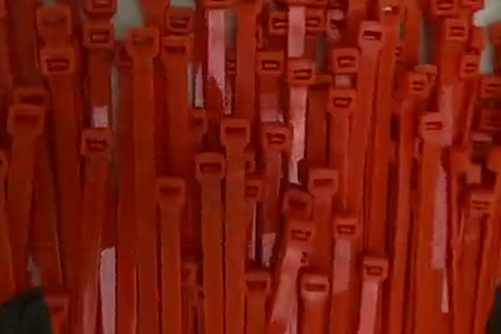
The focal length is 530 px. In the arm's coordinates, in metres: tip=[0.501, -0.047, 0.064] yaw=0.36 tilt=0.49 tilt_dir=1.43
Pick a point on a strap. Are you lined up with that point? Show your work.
Strap: pixel (169, 188)
Going straight down, the gripper lands at: (214, 227)
Gap right in the picture: about -0.014 m
Gap up in the picture: about 0.013 m
Picture right, in the arm's axes = (cos(yaw), sin(yaw)) = (cos(0.36), sin(0.36)) = (0.936, 0.352)
Picture up, in the arm's axes = (-sin(yaw), cos(yaw)) = (-0.352, 0.936)
Move = gap right * picture right + gap up * picture up = -0.014 * (0.936, 0.352) + 0.013 * (-0.352, 0.936) = (-0.018, 0.007) m
New position = tip + move = (0.501, -0.047) + (-0.018, 0.007) = (0.483, -0.040) m
Length of the move = sqrt((-0.018)^2 + 0.007^2) = 0.019 m
Lined up (within 0.02 m)? 0.019 < 0.02, so yes
